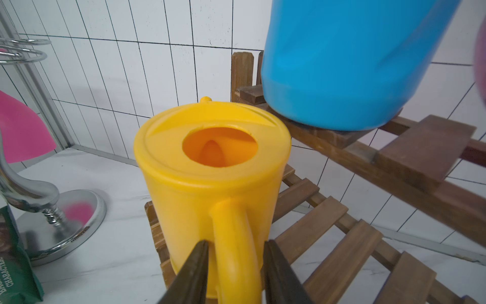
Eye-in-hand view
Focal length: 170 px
**In image terms, is the yellow watering can left of the end effector? Reply YES or NO.**
YES

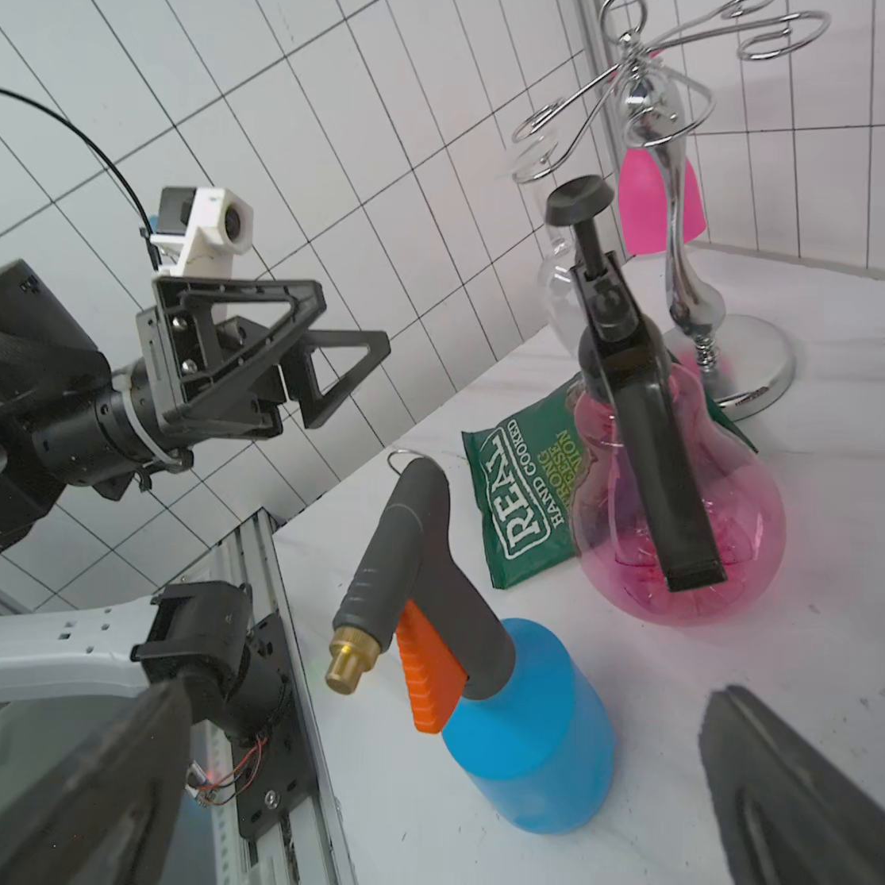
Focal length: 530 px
**In image terms, is the nozzle at pixel [354, 648] left of the end effector? Reply YES or NO.**
YES

